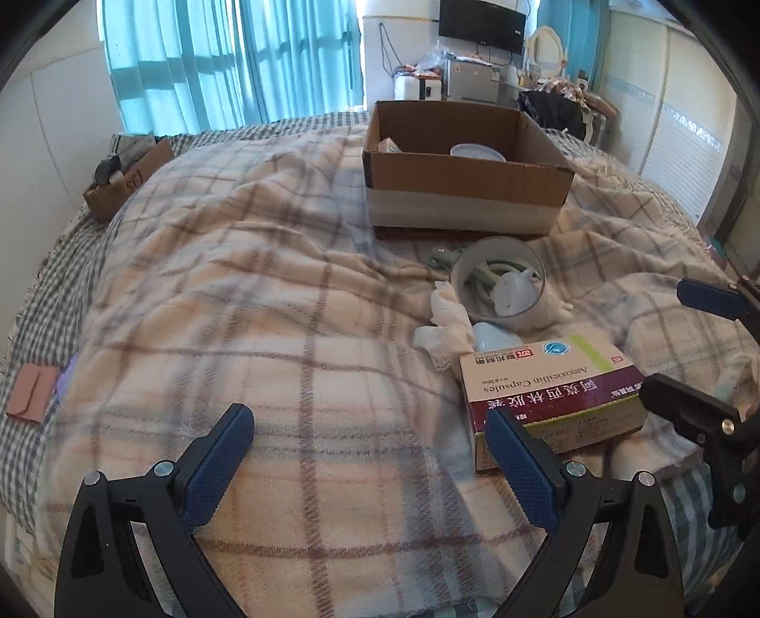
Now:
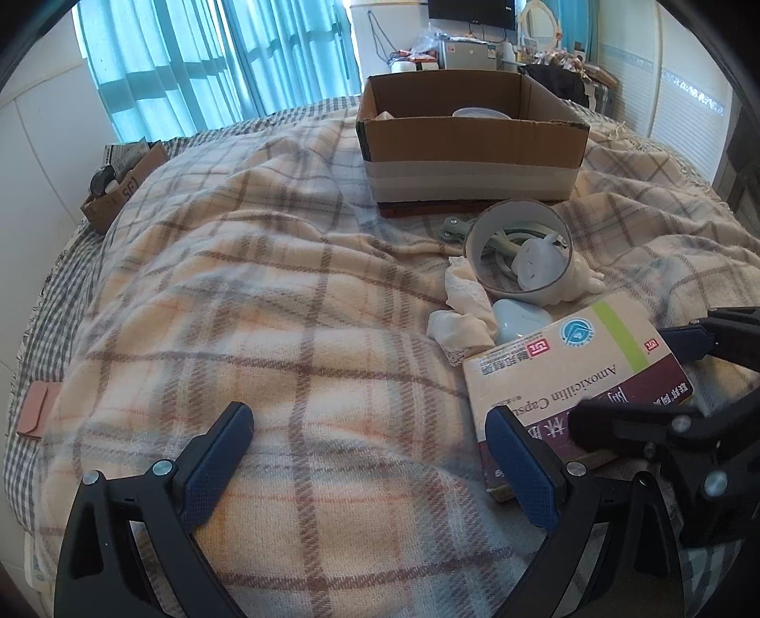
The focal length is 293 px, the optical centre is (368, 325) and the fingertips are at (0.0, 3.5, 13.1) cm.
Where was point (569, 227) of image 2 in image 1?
[544, 264]
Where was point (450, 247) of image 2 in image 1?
[436, 273]
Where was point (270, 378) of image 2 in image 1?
[276, 376]
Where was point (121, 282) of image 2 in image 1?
[132, 278]
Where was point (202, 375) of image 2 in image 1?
[216, 369]
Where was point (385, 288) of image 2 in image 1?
[377, 305]
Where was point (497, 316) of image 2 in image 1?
[476, 334]
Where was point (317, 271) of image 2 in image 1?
[318, 286]
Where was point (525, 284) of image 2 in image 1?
[501, 312]
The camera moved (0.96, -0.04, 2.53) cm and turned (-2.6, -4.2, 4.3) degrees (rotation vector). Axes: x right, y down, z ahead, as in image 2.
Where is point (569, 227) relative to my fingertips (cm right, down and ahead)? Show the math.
In image 1: (544, 264)
Lens distortion: too large to triangulate
Depth ≈ 22.3 cm
Right of the camera ≈ 19.4 cm
Down from the camera ≈ -9.4 cm
From the fingertips = (right, down, depth) − fingertips = (19.4, -9.4, 22.3) − (0.0, 3.5, 13.1) = (19.4, -12.9, 9.2) cm
Between the fingers? no
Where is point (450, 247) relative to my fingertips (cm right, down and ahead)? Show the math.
In image 1: (436, 273)
Lens distortion: small
With the camera's turn undone = (436, 273) rotated by (2.6, 4.2, -4.3) degrees = (455, 252)
Disparity in x = 455 − 450 = 5 px, too small to triangulate
Depth ≈ 23.6 cm
Right of the camera ≈ 6.9 cm
Down from the camera ≈ -6.6 cm
From the fingertips = (right, down, depth) − fingertips = (6.9, -6.6, 23.6) − (0.0, 3.5, 13.1) = (6.9, -10.1, 10.5) cm
Between the fingers? no
